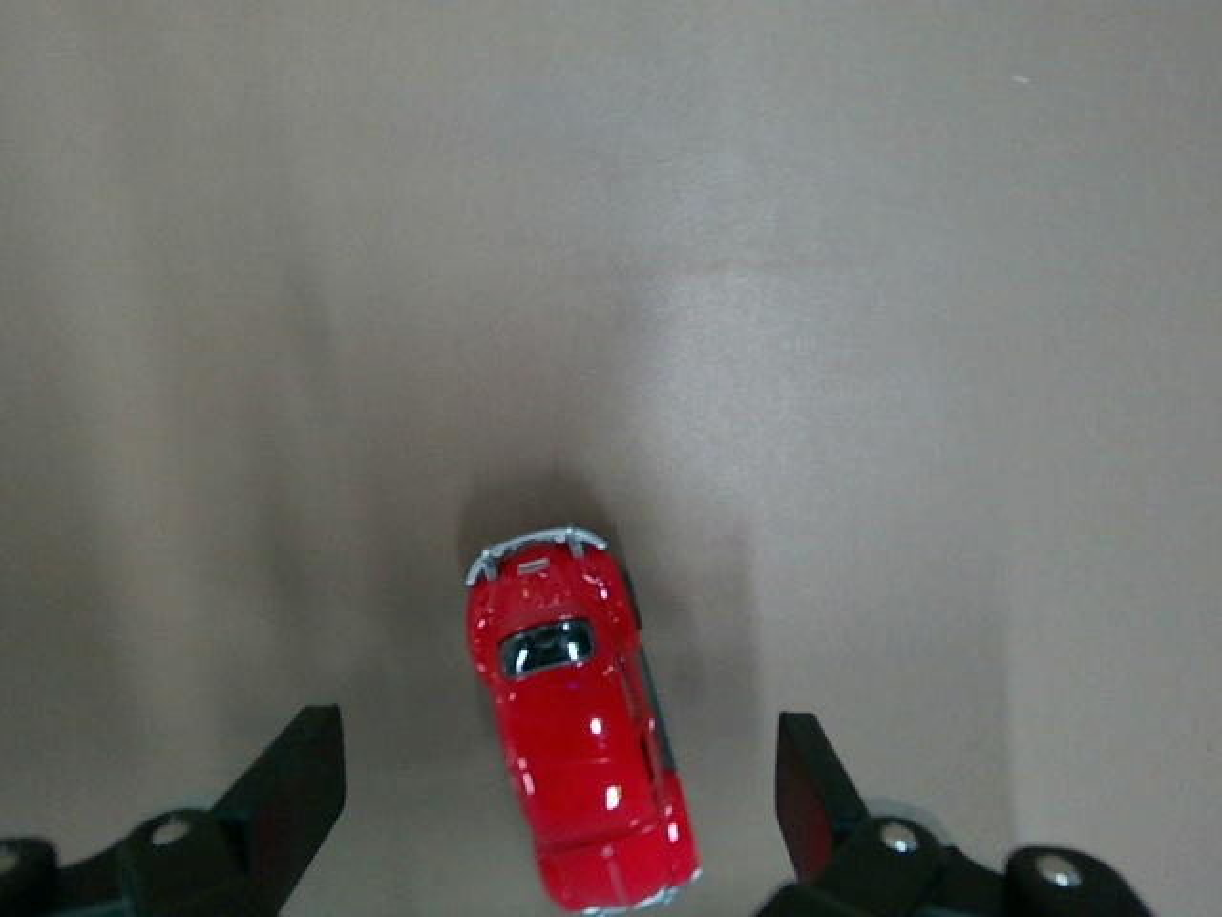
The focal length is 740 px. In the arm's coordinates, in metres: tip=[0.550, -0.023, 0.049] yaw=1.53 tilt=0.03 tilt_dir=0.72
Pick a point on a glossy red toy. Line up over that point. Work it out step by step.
Glossy red toy: at (554, 621)
Spot straight below the gripper: (568, 708)
Gap right in the image ≈ -0.003 m
Gap up in the image ≈ 0.020 m
Image right, in the arm's axes = (cos(yaw), sin(yaw)) = (cos(1.53), sin(1.53)) = (0.041, 0.999)
Image up, in the arm's axes = (-sin(yaw), cos(yaw)) = (-0.999, 0.041)
Move = gap right · image right + gap up · image up = -0.003 · (0.041, 0.999) + 0.020 · (-0.999, 0.041) = (-0.020, -0.002) m
Target = tip + move = (0.550, -0.023) + (-0.020, -0.002) = (0.530, -0.025) m
Distance to move = √((-0.020)² + (-0.002)²) = 0.02010 m
Lined up to begin with (within 0.02 m)? 0.02010 ≥ 0.02, so no
